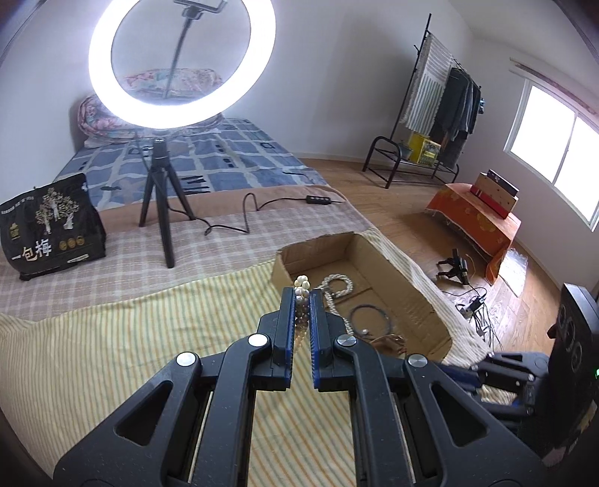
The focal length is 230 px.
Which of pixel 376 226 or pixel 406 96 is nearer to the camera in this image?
pixel 376 226

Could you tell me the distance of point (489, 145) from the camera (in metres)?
2.094

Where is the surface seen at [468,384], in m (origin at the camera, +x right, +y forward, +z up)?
(0.128, 0.113, -0.113)

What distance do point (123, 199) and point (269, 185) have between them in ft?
1.343

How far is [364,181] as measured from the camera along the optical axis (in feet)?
5.899

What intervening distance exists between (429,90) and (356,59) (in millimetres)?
690

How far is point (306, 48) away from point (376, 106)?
2.976 ft

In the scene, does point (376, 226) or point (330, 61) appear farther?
point (330, 61)

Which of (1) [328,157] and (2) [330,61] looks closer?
(2) [330,61]

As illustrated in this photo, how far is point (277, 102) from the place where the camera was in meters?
1.464

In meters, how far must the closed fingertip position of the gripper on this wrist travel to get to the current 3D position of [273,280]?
0.228

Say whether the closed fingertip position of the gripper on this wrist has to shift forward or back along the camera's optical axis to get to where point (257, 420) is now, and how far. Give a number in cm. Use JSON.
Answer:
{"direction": "forward", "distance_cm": 6.2}

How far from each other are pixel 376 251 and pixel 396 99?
2.201m

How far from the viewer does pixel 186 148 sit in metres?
0.783

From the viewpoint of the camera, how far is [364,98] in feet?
5.687

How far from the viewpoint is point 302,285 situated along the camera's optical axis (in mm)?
136

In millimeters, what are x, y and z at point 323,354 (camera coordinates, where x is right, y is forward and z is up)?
(8, 73, -42)

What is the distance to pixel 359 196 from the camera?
1.526 m

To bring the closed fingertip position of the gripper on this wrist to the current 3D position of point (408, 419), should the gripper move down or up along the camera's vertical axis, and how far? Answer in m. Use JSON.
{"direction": "down", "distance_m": 0.023}

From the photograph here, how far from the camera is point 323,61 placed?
4.479ft

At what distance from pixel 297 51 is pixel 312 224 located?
1.467m

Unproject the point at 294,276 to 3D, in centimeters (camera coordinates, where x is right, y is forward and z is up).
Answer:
(-1.1, 37.6, -6.5)

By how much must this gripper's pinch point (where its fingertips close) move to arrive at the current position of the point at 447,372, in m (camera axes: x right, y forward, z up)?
(0.117, 0.002, -0.074)

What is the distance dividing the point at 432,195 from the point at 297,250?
2.222m

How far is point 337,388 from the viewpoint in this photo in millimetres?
66

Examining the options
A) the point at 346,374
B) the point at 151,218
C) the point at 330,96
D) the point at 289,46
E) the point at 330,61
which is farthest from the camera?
the point at 330,96

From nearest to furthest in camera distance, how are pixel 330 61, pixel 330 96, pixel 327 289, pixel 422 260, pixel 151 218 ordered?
pixel 327 289 < pixel 151 218 < pixel 422 260 < pixel 330 61 < pixel 330 96
